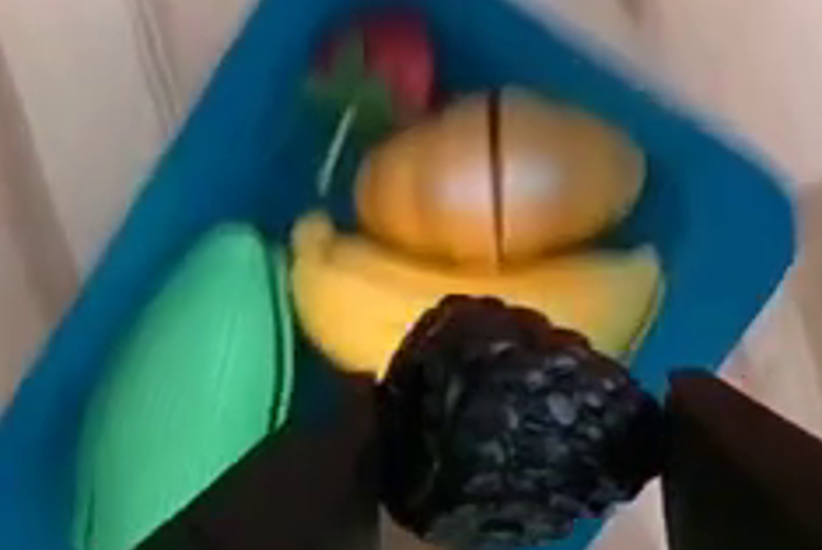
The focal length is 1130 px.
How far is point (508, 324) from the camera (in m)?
0.104
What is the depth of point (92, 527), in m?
0.279
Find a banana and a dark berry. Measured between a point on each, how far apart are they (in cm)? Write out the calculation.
Banana: pixel (362, 292), depth ~ 28.2 cm
Dark berry: pixel (519, 422), depth ~ 9.7 cm
Gap in the image plane ~ 2.4 cm
Depth gap = 28.2 - 9.7 = 18.5 cm
Distance = sqrt(gap in the image plane**2 + depth gap**2) = sqrt(2.4**2 + 18.5**2) = 18.7 cm
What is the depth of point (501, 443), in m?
0.097
